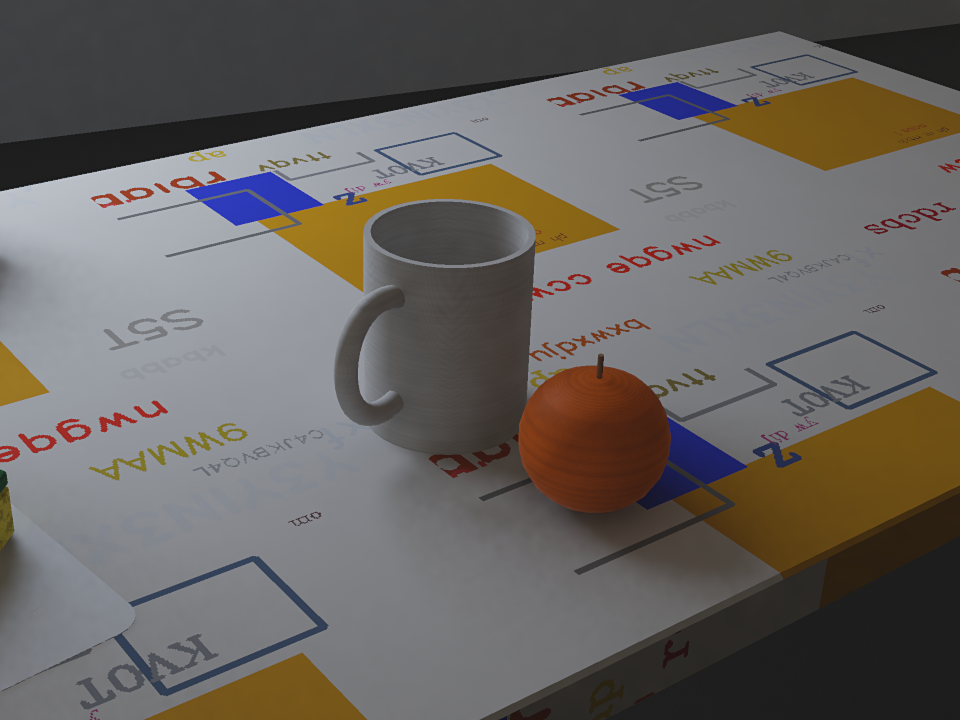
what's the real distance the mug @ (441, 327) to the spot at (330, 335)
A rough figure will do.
0.14 m
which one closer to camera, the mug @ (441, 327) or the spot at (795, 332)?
the mug @ (441, 327)
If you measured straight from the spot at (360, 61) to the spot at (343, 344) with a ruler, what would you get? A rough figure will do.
2.97 m
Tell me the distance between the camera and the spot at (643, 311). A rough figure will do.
0.78 m
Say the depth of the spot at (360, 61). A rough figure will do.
3.48 m
